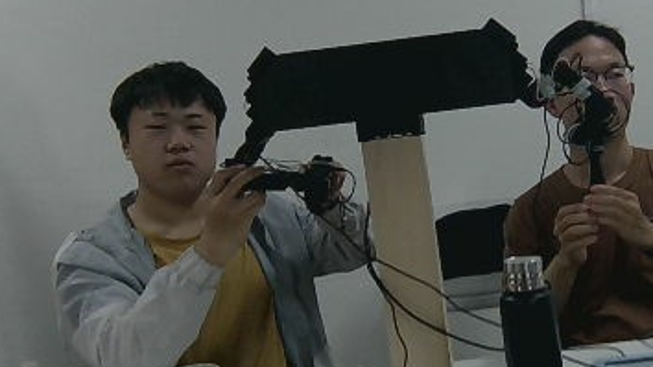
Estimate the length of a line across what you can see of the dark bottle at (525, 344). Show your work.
Real size ≈ 6.6 cm
Endpoints: (506, 347), (559, 341)
Apparent size = sqrt((559 - 506)^2 + (347 - 341)^2) = 53 px
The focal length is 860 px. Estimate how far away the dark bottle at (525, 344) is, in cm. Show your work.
Distance = focal length * real size / apparent size = 860 * 6.6 / 53 = 107.1 cm
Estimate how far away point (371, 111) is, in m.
1.324
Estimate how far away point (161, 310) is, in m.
1.347
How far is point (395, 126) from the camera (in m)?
1.325
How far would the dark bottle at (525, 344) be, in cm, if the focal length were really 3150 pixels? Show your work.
Distance = focal length * real size / apparent size = 3150 * 6.6 / 53 = 392.3 cm
